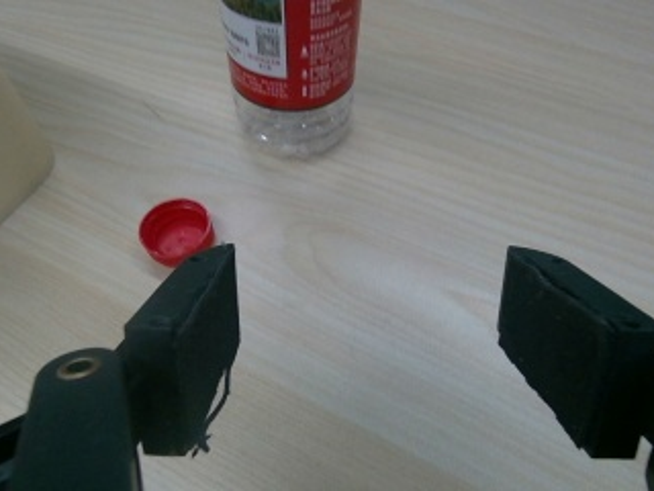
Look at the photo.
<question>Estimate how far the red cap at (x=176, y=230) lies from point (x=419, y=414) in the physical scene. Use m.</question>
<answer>About 0.136 m, straight-line.</answer>
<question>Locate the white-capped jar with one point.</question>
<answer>The camera can't see the white-capped jar from here.</answer>
